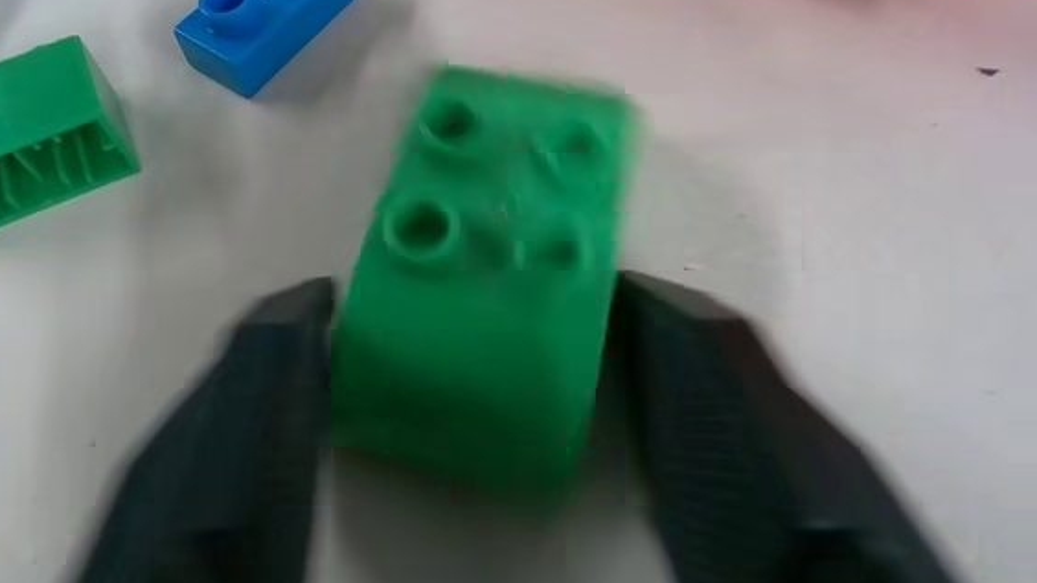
<question>Which of the large green brick at pixel column 486, row 269 and the small green brick at pixel column 6, row 160 is the camera farther from?</question>
<answer>The small green brick</answer>
<question>With the gripper opened to 6 cm, will the large green brick at pixel column 486, row 269 fit between the fingers?</question>
<answer>Yes</answer>
<question>How far is the table at pixel column 890, row 131 from where the picture was taken?</question>
<answer>About 12.2 cm</answer>
<question>How far off is the small blue brick at pixel column 267, row 8 from whoever took this picture?</question>
<answer>About 13.5 cm</answer>
